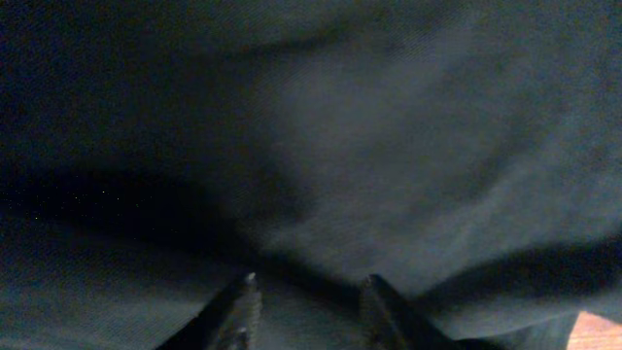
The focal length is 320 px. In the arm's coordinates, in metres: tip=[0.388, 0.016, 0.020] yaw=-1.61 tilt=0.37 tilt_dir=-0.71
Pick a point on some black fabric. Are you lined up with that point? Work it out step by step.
Black fabric: at (318, 144)
Spot straight below the gripper: (290, 253)
Offset right in the picture ≈ 0.010 m
Offset up in the picture ≈ 0.042 m
Picture right, in the arm's axes = (cos(yaw), sin(yaw)) = (cos(-1.61), sin(-1.61)) = (-0.039, -0.999)
Picture up, in the arm's axes = (-sin(yaw), cos(yaw)) = (0.999, -0.039)
Move = offset right · picture right + offset up · picture up = 0.010 · (-0.039, -0.999) + 0.042 · (0.999, -0.039) = (0.042, -0.012) m
New position = tip + move = (0.388, 0.016) + (0.042, -0.012) = (0.430, 0.004) m
Distance to move = √(0.042² + (-0.012)²) = 0.044 m
Lined up (within 0.02 m)? 0.044 ≥ 0.02, so no
